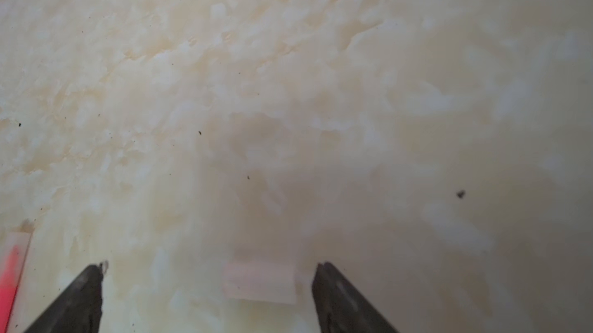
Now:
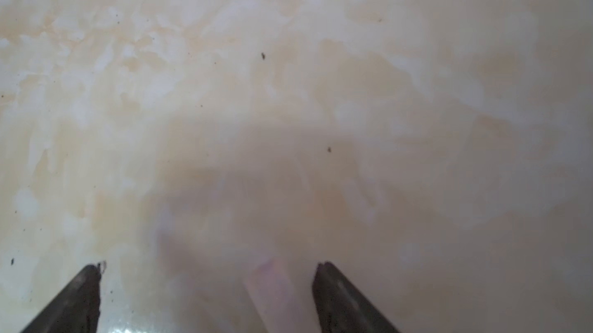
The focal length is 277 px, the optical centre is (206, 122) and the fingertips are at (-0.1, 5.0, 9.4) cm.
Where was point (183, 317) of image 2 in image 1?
[185, 326]
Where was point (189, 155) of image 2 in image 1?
[168, 208]
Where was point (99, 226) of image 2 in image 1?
[118, 278]
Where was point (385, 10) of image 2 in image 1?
[259, 88]
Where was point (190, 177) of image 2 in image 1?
[171, 222]
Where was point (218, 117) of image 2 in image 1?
[181, 178]
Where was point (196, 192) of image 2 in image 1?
[176, 232]
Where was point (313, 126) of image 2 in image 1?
[235, 165]
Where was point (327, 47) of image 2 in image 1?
[233, 117]
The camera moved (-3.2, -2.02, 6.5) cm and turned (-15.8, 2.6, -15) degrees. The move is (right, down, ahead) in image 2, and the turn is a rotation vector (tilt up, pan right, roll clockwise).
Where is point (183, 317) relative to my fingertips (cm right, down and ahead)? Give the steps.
Same point in image 1: (185, 326)
Lens distortion: small
Without the rotation = (185, 326) rotated by (15.8, -2.6, 15) degrees = (140, 216)
Parallax in y = 216 − 317 = -101 px
Pixels from centre = 216 − 122 = 94 px
Depth = (focal length × move down − pixels from centre × move ahead) / parallax = (277 × (-2.02) − 94 × 6.5) / (-101) = (-559.54 − 611) / (-101) = -1170.54 / (-101) = 11.6 cm
Right of the camera ≈ -1.0 cm
Down from the camera ≈ 7.7 cm
Offset = (right, down, depth) − fingertips = (-1.0, 7.7, 11.6) − (-0.1, 5.0, 9.4) = (-0.9, 2.7, 2.2) cm
Between the fingers? no
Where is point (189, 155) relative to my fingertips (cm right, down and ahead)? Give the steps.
Same point in image 1: (168, 208)
Lens distortion: small
Without the rotation = (168, 208) rotated by (15.8, -2.6, 15) degrees = (146, 116)
Parallax in x = 146 − 189 = -43 px
Pixels from centre = 146 − 206 = -60 px
Depth = (focal length × move right − pixels from centre × move ahead) / parallax = (277 × (-3.2) − (-60) × 6.5) / (-43) = (-886.4 − (-390)) / (-43) = -496.4 / (-43) = 11.5 cm
Right of the camera = (x − centre x) × depth / focal length = (189 − 206) × 11.5 / 277 = -0.7 cm
Down from the camera = (y − centre y) × depth / focal length = (155 − 122) × 11.5 / 277 = 1.4 cm
Offset = (right, down, depth) − fingertips = (-0.7, 1.4, 11.5) − (-0.1, 5.0, 9.4) = (-0.6, -3.6, 2.1) cm
Between the fingers? no
